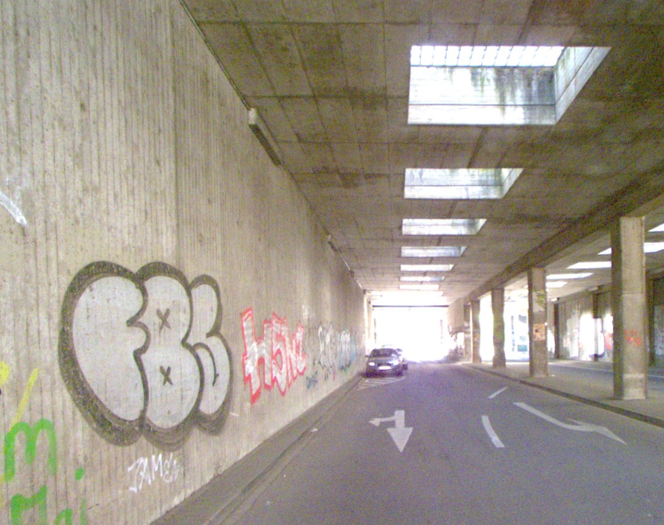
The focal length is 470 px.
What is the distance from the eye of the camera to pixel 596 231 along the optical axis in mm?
11167

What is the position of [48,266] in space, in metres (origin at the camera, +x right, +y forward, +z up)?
(-1.69, 3.23, -0.06)

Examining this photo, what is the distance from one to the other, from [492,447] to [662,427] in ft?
9.99

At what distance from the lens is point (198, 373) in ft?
16.8

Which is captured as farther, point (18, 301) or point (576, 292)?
point (576, 292)

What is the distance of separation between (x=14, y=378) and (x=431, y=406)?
10.2 m

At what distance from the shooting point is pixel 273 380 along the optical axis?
799cm

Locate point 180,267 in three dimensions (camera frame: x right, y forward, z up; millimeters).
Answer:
(-1440, 5018, -91)

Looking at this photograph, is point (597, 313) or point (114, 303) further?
point (597, 313)

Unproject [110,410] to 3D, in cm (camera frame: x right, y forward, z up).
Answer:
(-160, 364, -111)

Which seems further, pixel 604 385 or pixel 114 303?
pixel 604 385

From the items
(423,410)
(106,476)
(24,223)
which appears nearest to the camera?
(24,223)

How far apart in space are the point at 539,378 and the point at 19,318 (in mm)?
16623

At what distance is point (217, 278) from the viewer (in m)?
5.95

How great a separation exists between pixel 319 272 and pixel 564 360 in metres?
26.6

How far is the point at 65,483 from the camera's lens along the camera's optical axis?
3090 millimetres

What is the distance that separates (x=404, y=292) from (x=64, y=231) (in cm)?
3088

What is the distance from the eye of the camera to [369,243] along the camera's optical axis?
15.8m

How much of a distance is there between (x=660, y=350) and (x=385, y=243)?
16702 millimetres

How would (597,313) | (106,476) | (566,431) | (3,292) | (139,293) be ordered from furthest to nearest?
(597,313)
(566,431)
(139,293)
(106,476)
(3,292)

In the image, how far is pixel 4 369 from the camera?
110 inches

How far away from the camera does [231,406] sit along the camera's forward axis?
5.96m

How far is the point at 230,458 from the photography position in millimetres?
5795
